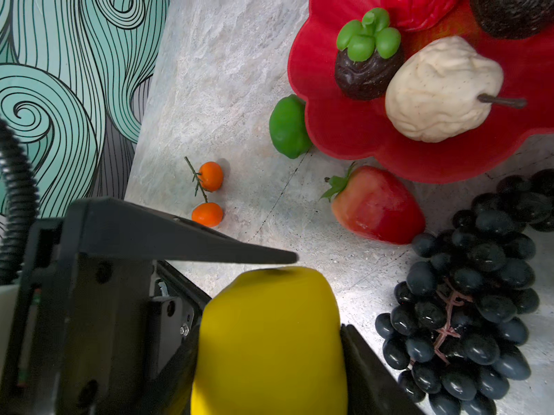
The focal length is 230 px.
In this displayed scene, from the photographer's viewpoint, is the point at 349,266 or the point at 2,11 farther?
the point at 2,11

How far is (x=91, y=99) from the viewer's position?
0.512 metres

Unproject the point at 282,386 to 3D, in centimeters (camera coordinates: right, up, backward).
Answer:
(0.2, -5.1, -7.2)

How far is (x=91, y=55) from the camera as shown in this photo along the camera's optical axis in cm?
49.3

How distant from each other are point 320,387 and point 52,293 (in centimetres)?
9.3

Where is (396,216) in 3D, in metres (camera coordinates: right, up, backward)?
(0.095, -0.006, -0.188)

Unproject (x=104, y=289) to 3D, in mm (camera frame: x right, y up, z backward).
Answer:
(-67, -30, -90)

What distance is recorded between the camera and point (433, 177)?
0.163m

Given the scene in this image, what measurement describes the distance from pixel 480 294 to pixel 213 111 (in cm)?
39.7

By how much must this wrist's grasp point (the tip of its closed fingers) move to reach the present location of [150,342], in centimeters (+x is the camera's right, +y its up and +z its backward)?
(-6.2, -1.5, -2.3)

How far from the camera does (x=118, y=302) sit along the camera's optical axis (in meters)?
0.099

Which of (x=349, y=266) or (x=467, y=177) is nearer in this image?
(x=467, y=177)

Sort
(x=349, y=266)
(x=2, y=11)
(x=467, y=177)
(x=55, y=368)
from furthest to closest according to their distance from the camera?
(x=2, y=11) > (x=349, y=266) > (x=467, y=177) > (x=55, y=368)

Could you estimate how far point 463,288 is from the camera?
149mm

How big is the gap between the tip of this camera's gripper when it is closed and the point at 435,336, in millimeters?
142

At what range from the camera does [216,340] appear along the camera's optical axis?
77 millimetres

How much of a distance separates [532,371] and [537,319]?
0.033 meters

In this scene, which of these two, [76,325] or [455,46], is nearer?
[76,325]

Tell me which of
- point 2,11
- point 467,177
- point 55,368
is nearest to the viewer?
point 55,368

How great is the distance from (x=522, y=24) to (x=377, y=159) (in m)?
0.118

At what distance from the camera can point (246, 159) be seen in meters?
0.338

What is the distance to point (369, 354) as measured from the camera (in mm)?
77

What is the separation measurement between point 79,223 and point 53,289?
0.87 inches

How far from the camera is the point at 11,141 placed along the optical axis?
0.276 feet

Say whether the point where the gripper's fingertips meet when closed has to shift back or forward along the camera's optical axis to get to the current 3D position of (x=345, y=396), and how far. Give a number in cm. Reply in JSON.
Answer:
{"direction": "back", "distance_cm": 1.7}

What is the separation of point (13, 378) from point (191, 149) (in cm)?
38.2

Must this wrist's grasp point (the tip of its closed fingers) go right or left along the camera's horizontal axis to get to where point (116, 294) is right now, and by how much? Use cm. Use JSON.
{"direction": "left", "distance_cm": 6.4}
